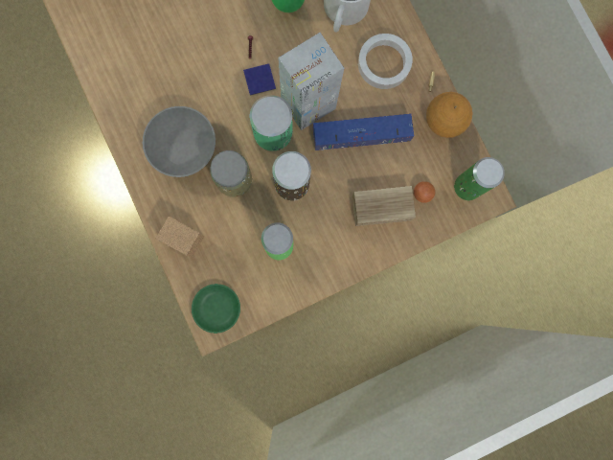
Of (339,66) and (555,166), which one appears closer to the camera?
(339,66)

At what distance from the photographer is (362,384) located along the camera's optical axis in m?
1.75

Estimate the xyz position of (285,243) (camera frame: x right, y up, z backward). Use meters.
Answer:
(-0.034, -0.023, -1.014)

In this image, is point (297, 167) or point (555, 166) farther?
point (555, 166)

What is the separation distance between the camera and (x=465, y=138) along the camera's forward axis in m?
1.18

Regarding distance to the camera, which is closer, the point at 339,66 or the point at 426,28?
the point at 339,66

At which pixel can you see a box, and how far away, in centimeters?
(310, 80), 97.3 centimeters

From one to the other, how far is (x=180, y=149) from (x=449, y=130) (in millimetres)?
501

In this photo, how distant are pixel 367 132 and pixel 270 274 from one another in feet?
1.04

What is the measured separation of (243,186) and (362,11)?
40.6 centimetres

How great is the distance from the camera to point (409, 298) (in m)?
1.81

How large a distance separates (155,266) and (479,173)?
3.565 feet

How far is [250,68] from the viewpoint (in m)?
1.19

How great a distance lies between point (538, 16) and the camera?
3.873 feet

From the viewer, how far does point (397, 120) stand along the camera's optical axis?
44.95 inches

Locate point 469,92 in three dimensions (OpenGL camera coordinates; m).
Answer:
(0.432, 0.364, -1.629)

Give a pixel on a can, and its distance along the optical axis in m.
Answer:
(271, 123), 1.063 m

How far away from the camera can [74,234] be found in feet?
5.96

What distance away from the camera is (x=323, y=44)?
3.217 ft
